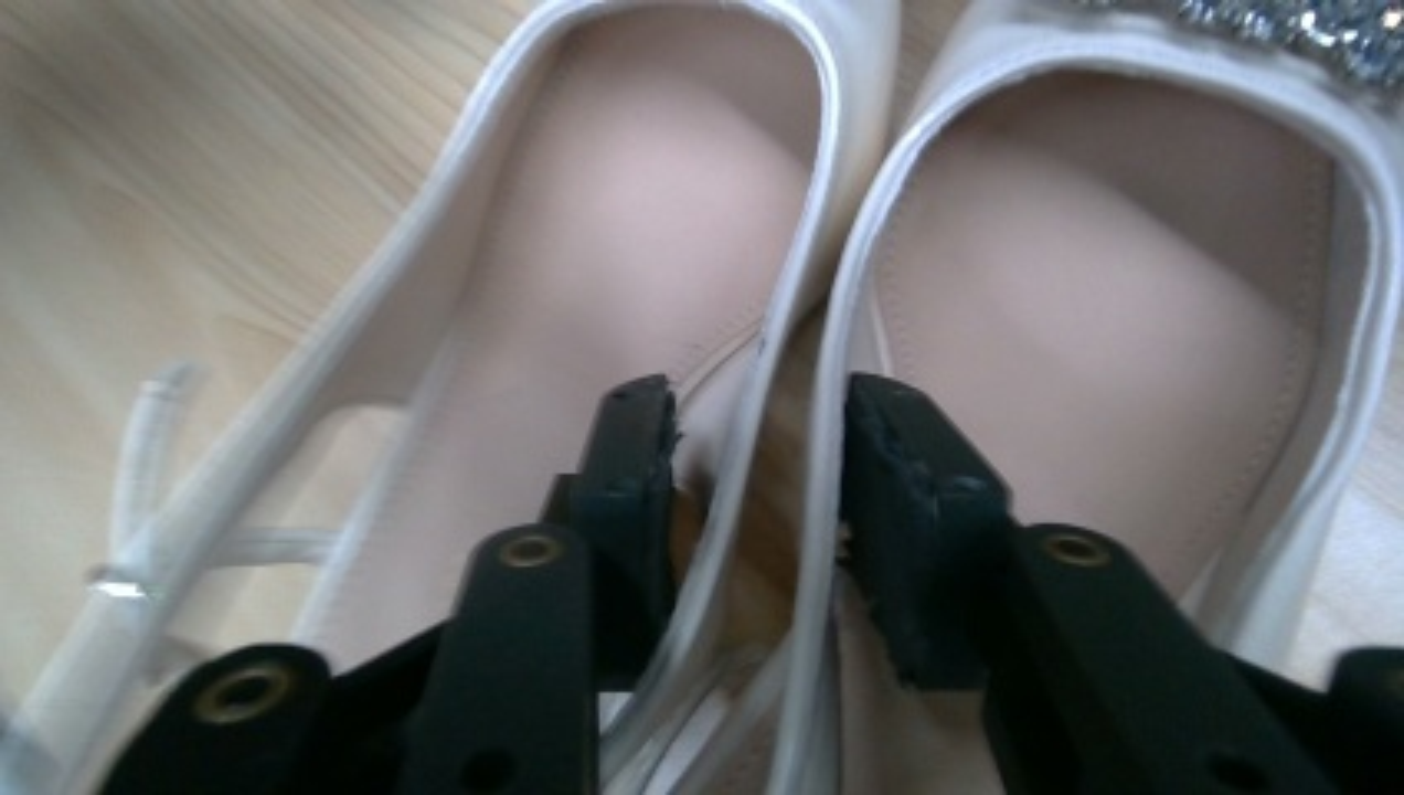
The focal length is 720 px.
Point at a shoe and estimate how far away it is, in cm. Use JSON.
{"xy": [1124, 256], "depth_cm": 12.6}
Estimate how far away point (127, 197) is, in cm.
19.6
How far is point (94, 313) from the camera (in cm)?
19.7
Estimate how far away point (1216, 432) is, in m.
0.126
